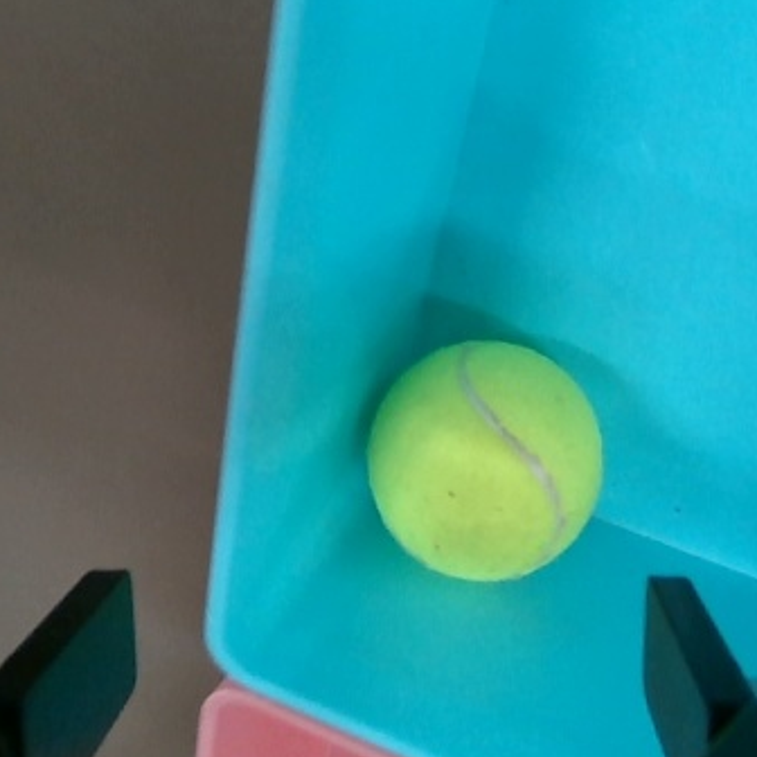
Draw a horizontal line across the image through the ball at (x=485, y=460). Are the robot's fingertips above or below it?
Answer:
below
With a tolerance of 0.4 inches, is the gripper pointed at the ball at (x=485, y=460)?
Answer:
no
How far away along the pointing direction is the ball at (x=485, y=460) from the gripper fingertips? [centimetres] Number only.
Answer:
6.1
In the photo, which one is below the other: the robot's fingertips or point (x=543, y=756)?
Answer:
point (x=543, y=756)
